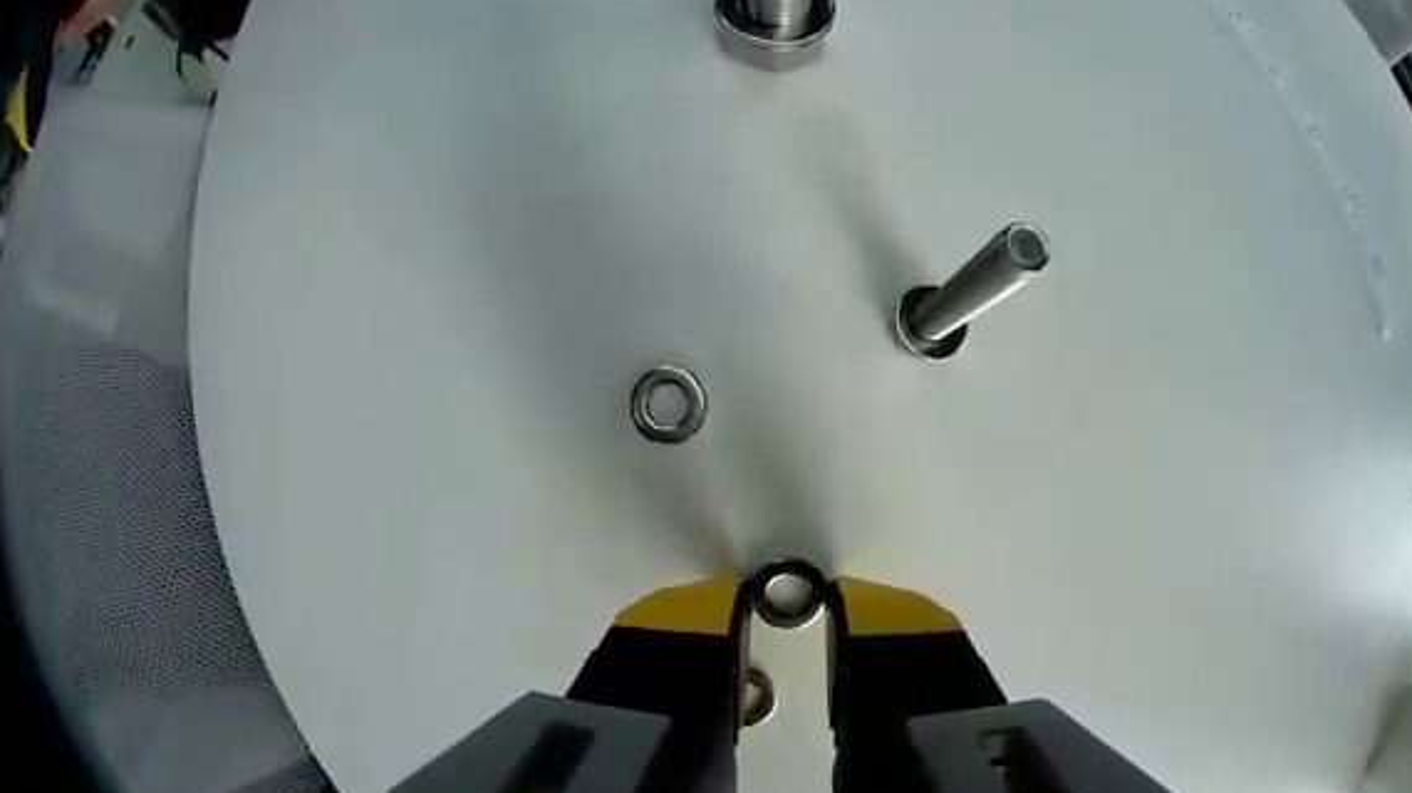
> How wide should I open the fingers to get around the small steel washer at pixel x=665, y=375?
The small steel washer at pixel x=665, y=375 is approximately 2.0 centimetres in width.
